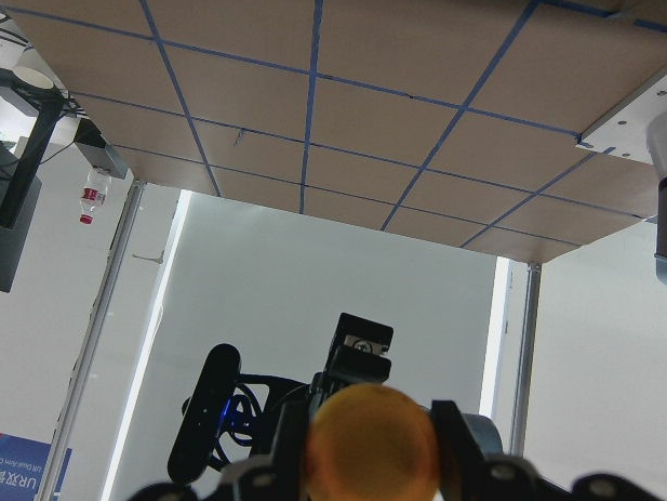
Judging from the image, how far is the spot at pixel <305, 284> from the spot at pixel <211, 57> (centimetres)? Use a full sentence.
Measured in 3D, the distance from the spot at pixel <305, 284> to the spot at pixel <211, 57> is 169.0 cm.
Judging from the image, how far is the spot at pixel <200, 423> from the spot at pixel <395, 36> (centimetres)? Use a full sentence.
Measured in 3D, the distance from the spot at pixel <200, 423> to the spot at pixel <395, 36> is 53.2 cm.
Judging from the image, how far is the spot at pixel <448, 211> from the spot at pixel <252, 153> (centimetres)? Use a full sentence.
Measured in 3D, the distance from the spot at pixel <448, 211> to the spot at pixel <252, 153> is 47.5 cm.
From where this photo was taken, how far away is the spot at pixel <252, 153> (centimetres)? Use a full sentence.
In this image, the depth of the spot at pixel <252, 153> is roughly 109.1 cm.
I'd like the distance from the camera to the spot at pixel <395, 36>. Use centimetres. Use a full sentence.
The camera's distance to the spot at pixel <395, 36> comes out to 64.6 cm.
